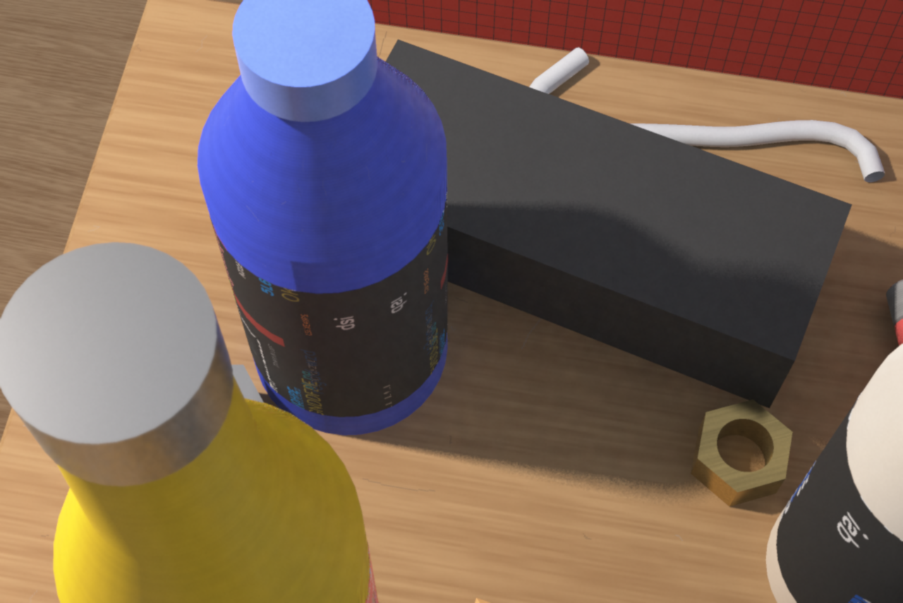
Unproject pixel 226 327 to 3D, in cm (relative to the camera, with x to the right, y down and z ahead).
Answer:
(-7.1, 0.8, 45.0)

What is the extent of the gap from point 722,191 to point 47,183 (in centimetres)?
91.1

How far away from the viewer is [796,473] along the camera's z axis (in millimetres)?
429

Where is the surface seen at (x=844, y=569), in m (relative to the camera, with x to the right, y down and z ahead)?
(0.098, 0.067, 0.357)

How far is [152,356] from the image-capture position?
0.634ft

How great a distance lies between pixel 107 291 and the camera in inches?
7.78

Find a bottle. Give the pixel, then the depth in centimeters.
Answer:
(330,215), 32.6 centimeters

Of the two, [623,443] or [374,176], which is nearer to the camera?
[374,176]

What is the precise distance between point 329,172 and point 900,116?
24.6cm

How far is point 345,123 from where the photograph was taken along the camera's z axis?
315 mm

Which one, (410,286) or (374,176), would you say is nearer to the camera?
(374,176)

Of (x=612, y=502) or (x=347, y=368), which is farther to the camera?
(x=612, y=502)

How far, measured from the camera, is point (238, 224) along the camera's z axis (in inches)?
13.18

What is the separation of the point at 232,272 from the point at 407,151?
0.064 m

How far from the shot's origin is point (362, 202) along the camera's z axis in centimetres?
32.7

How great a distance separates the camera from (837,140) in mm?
476

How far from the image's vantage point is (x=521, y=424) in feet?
1.431

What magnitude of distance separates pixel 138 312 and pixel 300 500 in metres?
0.068
